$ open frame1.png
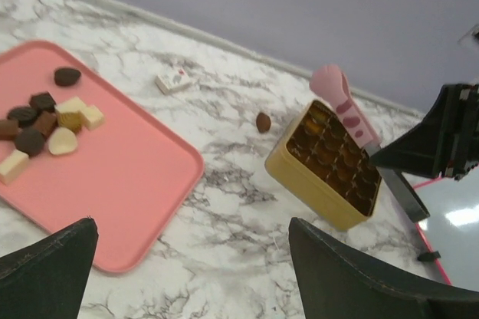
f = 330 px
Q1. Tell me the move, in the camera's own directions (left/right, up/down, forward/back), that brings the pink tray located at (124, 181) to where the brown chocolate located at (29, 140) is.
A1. left 9.8 cm / up 4.6 cm / back 4.9 cm

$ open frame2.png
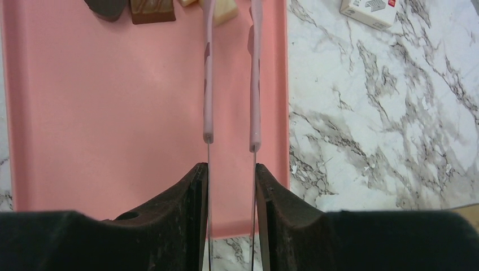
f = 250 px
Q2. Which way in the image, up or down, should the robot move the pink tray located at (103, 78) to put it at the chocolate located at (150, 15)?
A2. up

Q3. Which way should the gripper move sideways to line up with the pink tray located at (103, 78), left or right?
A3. left

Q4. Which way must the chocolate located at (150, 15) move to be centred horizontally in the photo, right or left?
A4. right

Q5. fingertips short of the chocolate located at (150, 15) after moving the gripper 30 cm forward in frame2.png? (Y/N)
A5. N

